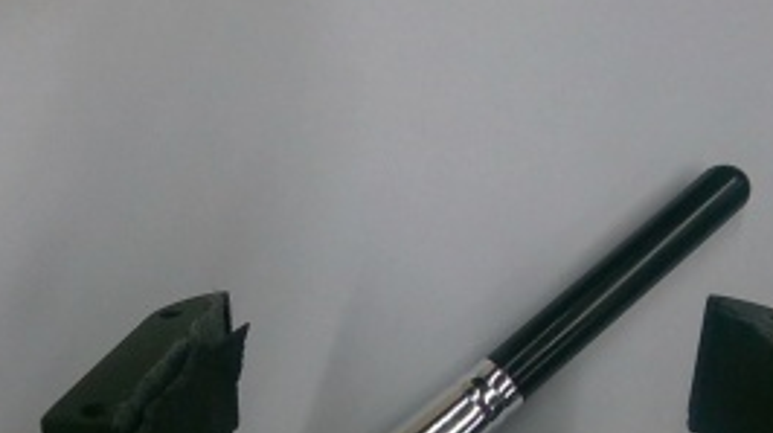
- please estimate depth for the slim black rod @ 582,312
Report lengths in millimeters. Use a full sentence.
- The slim black rod @ 582,312 has a depth from the camera of 133 millimeters.
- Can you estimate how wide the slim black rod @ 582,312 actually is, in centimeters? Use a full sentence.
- To grasp the slim black rod @ 582,312, the gripper must open about 1.1 centimeters.
